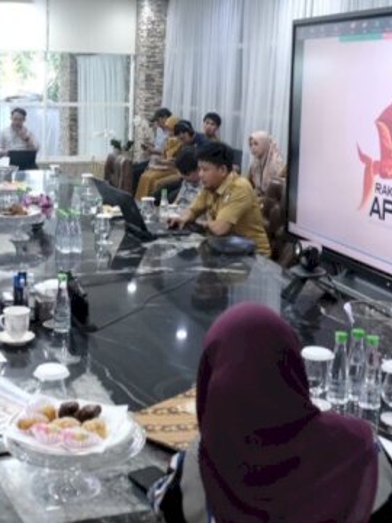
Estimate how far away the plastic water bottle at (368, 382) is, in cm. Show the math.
Edge pixels: (375, 334), (368, 421)
Actual size ≈ 20.0 cm
Size in the image = √((375 - 368)² + (421 - 334)²) = 87 px
Focal length ≈ 820 px
Distance = focal length · actual size / size in the image = 820 · 20.0 / 87 = 188.5 cm
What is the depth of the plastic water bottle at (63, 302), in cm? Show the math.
Edge pixels: (62, 272), (62, 333)
Actual size ≈ 18.3 cm
Size in the image = 333 - 272 = 61 px
Distance = focal length · actual size / size in the image = 820 · 18.3 / 61 = 246.0 cm
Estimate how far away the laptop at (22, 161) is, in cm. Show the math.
Edge pixels: (7, 156), (36, 156)
Actual size ≈ 27.4 cm
Size in the image = 36 - 7 = 29 px
Distance = focal length · actual size / size in the image = 820 · 27.4 / 29 = 774.8 cm
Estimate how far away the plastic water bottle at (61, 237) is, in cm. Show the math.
Edge pixels: (61, 209), (63, 272)
Actual size ≈ 28.5 cm
Size in the image = √((63 - 61)² + (272 - 209)²) = 63 px
Distance = focal length · actual size / size in the image = 820 · 28.5 / 63 = 371.0 cm
